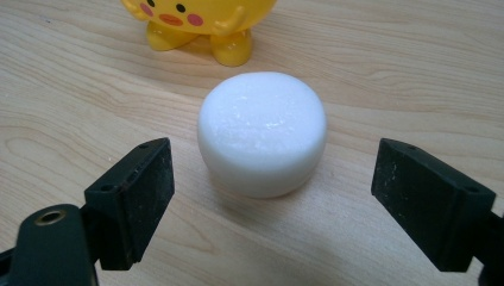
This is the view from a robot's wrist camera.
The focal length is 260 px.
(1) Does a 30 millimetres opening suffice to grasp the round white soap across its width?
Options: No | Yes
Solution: No
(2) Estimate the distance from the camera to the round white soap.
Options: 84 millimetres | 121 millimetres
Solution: 121 millimetres
